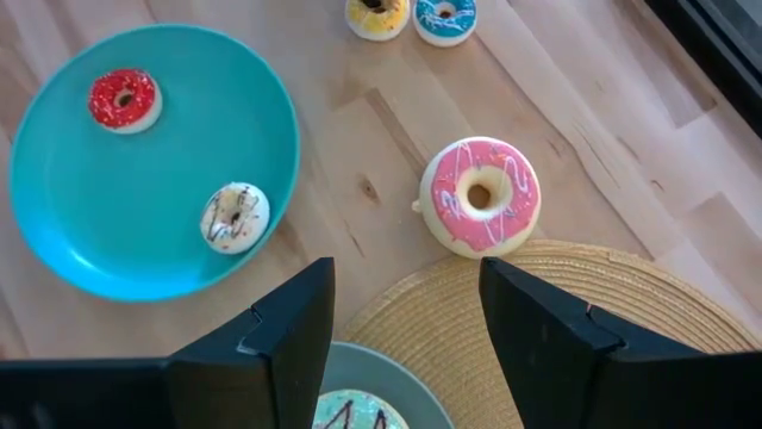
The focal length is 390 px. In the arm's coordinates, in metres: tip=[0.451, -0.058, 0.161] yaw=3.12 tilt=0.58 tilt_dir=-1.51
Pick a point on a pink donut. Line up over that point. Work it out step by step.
Pink donut: at (480, 212)
Where the gripper would land: (408, 292)
Offset right in the picture ≈ 0.048 m
Offset up in the picture ≈ 0.051 m
Picture right, in the arm's axes = (cos(yaw), sin(yaw)) = (cos(3.12), sin(3.12)) = (-1.000, 0.022)
Picture up, in the arm's axes = (-sin(yaw), cos(yaw)) = (-0.022, -1.000)
Move = offset right × picture right + offset up × picture up = 0.048 × (-1.000, 0.022) + 0.051 × (-0.022, -1.000) = (-0.049, -0.050) m
Goal = tip + move = (0.451, -0.058) + (-0.049, -0.050) = (0.402, -0.108) m
Distance to move = √((-0.049)² + (-0.050)²) = 0.070 m
Lined up before the move (within 0.02 m)? 0.070 ≥ 0.02, so no
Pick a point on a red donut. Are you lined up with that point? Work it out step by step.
Red donut: at (124, 99)
Where the gripper would land: (408, 292)
Offset right in the picture ≈ -0.206 m
Offset up in the picture ≈ 0.138 m
Picture right, in the arm's axes = (cos(yaw), sin(yaw)) = (cos(3.12), sin(3.12)) = (-1.000, 0.022)
Picture up, in the arm's axes = (-sin(yaw), cos(yaw)) = (-0.022, -1.000)
Move = offset right × picture right + offset up × picture up = -0.206 × (-1.000, 0.022) + 0.138 × (-0.022, -1.000) = (0.203, -0.143) m
Goal = tip + move = (0.451, -0.058) + (0.203, -0.143) = (0.654, -0.201) m
Distance to move = √(0.203² + (-0.143)²) = 0.248 m
Lined up (within 0.02 m)? 0.248 ≥ 0.02, so no
